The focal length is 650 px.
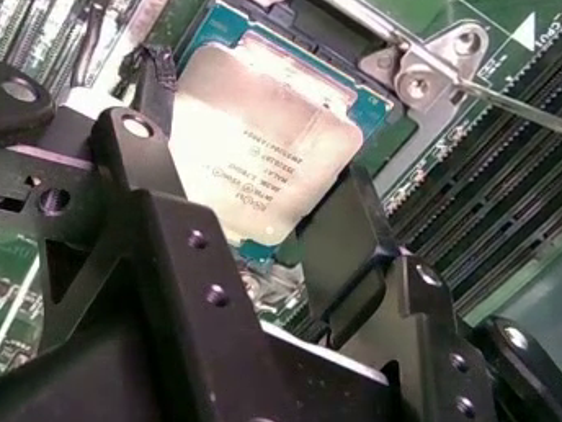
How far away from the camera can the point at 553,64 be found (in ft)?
0.50

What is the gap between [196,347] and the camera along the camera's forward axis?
2.82 inches

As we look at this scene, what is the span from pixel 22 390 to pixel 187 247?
29mm

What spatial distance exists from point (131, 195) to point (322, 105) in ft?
0.21

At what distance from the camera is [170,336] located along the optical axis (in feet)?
0.24

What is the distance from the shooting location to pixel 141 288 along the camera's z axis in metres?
0.08

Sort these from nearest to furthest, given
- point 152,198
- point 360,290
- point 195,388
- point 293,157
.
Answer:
point 195,388, point 152,198, point 360,290, point 293,157

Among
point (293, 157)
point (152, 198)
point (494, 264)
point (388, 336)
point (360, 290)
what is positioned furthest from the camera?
point (494, 264)

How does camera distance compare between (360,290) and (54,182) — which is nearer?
(54,182)

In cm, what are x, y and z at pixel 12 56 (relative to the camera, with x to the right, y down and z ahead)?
(-6.1, -3.5, 14.1)

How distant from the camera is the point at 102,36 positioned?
5.55 inches

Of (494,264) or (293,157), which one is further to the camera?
(494,264)

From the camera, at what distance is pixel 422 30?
0.15 m

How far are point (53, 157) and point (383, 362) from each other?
6.3 cm

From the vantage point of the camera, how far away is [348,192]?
0.502ft

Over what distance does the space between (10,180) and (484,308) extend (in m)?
0.14

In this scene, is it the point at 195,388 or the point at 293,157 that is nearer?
the point at 195,388

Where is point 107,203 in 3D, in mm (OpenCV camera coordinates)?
(-27, -1, 100)

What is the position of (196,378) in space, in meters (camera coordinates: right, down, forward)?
(-0.009, 0.018, 0.069)

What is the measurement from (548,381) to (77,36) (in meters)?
0.12

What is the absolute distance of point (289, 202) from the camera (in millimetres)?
161

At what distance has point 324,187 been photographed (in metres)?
0.16

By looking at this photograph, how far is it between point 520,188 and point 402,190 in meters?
0.03
